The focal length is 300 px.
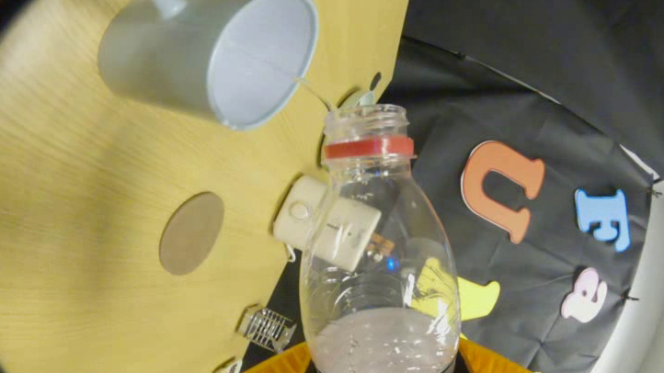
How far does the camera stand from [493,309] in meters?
0.783

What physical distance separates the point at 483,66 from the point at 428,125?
0.420 metres

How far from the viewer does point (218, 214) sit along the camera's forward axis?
0.400 m

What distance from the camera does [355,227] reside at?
0.092 metres

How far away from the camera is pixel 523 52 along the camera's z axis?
2.709 feet

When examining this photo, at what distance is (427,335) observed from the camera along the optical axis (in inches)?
3.24

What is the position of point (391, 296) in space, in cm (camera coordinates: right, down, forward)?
(1.8, 3.9, 8.6)

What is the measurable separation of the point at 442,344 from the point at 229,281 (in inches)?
18.71

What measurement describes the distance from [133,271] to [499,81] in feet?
4.070

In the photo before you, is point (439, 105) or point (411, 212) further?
point (439, 105)

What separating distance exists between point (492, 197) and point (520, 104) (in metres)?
0.459

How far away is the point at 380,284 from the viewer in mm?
87

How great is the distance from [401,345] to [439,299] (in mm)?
22

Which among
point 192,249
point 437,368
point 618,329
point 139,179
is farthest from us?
point 618,329

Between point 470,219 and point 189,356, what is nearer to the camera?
point 189,356

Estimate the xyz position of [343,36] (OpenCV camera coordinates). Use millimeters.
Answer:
(7, -319, 492)

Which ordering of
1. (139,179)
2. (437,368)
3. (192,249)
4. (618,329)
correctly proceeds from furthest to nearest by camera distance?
(618,329), (192,249), (139,179), (437,368)

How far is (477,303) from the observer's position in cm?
78.6

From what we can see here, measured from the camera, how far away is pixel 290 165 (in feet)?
1.830

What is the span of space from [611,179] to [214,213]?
146.1 centimetres

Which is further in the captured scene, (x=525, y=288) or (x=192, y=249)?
(x=525, y=288)

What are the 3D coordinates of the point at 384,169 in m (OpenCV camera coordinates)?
(0.017, -0.006, 0.097)

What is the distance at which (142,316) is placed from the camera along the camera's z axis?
281 millimetres
